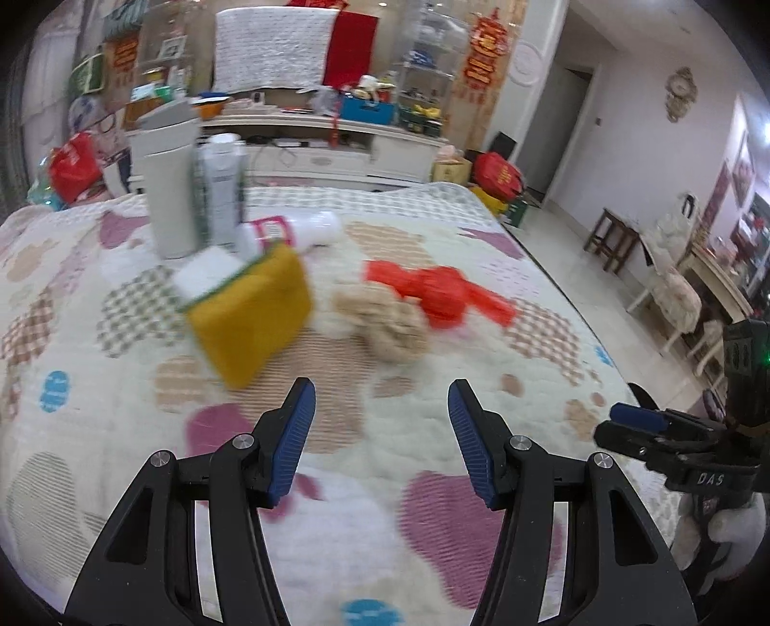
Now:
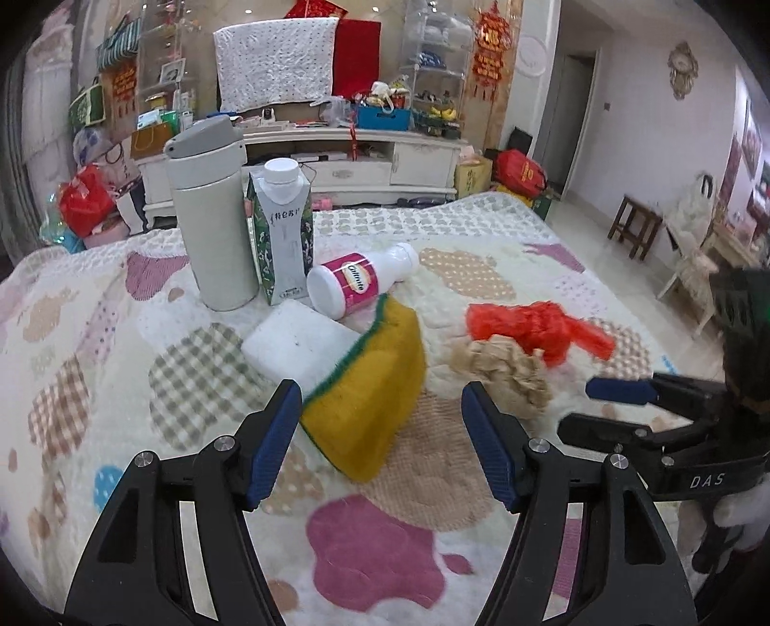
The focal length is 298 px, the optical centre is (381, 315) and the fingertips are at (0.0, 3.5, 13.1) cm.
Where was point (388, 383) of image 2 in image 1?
[259, 302]
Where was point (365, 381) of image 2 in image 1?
[237, 294]
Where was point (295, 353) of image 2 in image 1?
[205, 283]
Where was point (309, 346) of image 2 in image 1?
[216, 278]
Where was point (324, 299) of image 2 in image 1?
[244, 249]
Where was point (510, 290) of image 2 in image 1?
[431, 263]
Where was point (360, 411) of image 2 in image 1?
[227, 317]
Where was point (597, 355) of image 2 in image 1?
[498, 322]
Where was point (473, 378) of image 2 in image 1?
[352, 321]
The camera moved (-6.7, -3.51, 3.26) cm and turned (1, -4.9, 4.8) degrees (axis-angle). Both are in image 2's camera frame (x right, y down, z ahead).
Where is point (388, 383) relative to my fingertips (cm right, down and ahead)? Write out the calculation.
In image 1: (259, 302)
Lens distortion: too large to triangulate
Estimated depth ~ 15.0 cm
Right of the camera = (x - centre x) * depth / focal length = (388 - 381) * 15.0 / 298 = 0.4 cm
Down from the camera = (y - centre y) * depth / focal length = (383 - 315) * 15.0 / 298 = 3.4 cm
From the fingertips = (right, down, depth) - fingertips = (0.4, 3.4, 15.0) - (0.0, 3.5, 13.1) = (0.4, -0.1, 1.9) cm
If I closed now, would that point be between the fingertips? no
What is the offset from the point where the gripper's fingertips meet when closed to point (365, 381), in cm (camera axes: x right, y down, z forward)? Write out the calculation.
In image 1: (237, 294)
Lens distortion: too large to triangulate
Estimated depth ~ 14.2 cm
Right of the camera = (x - centre x) * depth / focal length = (365 - 381) * 14.2 / 298 = -0.8 cm
Down from the camera = (y - centre y) * depth / focal length = (381 - 315) * 14.2 / 298 = 3.1 cm
From the fingertips = (right, down, depth) - fingertips = (-0.8, 3.1, 14.2) - (0.0, 3.5, 13.1) = (-0.8, -0.4, 1.1) cm
If I closed now, would that point be between the fingertips? maybe
